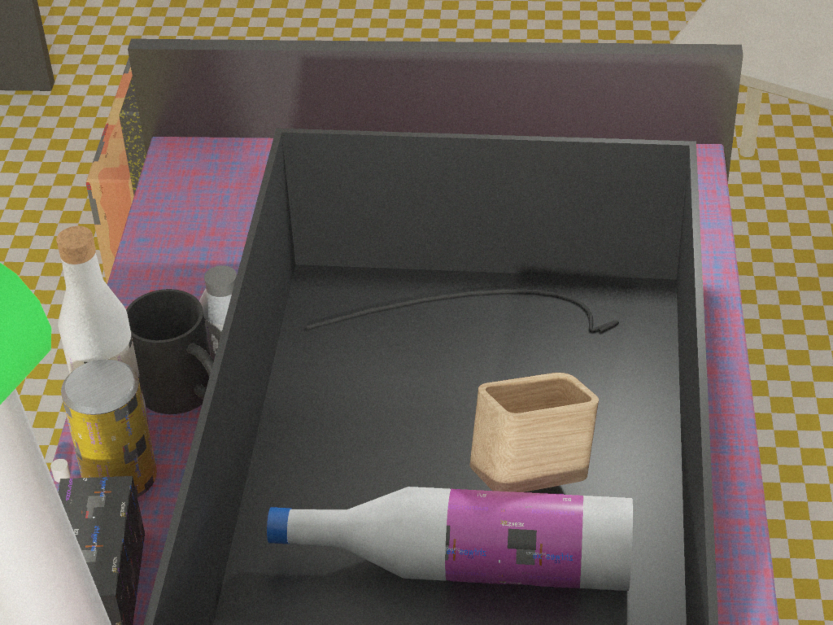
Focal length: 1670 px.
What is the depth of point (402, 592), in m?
1.393
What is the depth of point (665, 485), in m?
1.471
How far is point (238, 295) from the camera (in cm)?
142.3
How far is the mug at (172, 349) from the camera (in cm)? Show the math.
Real span ≈ 11.6 cm
Endpoints: (160, 290), (185, 412)
Apparent span = √((185 - 160)² + (412 - 290)²) = 125 px
Distance = focal length · real span / apparent span = 1670 · 11.6 / 125 = 155.0 cm
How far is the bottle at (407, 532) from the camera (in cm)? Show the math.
Real span ≈ 30.1 cm
Endpoints: (267, 525), (631, 544)
Apparent span = √((631 - 267)² + (544 - 525)²) = 364 px
Distance = focal length · real span / apparent span = 1670 · 30.1 / 364 = 138.1 cm
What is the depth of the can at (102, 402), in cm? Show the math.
Real span ≈ 10.3 cm
Endpoints: (94, 360), (118, 476)
Apparent span = √((118 - 94)² + (476 - 360)²) = 118 px
Distance = focal length · real span / apparent span = 1670 · 10.3 / 118 = 145.8 cm
